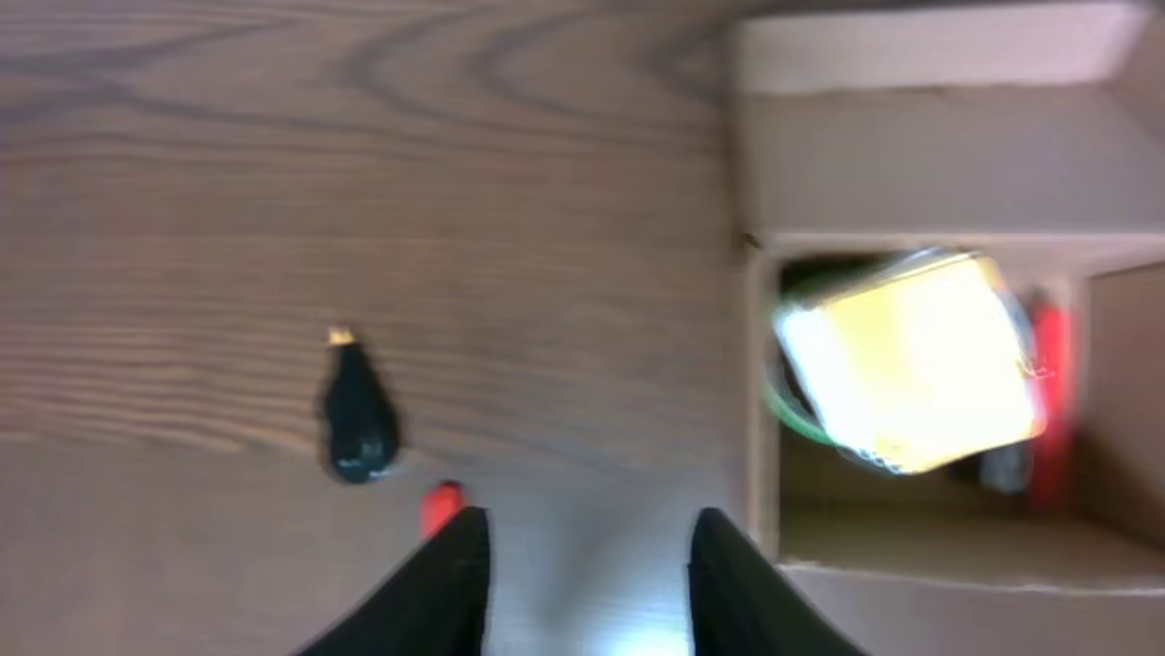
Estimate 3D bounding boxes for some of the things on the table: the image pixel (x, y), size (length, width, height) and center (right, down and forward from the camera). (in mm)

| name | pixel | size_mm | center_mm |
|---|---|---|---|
| small black bottle | [361, 420] | [96, 44, 19] | [-138, 46, 372] |

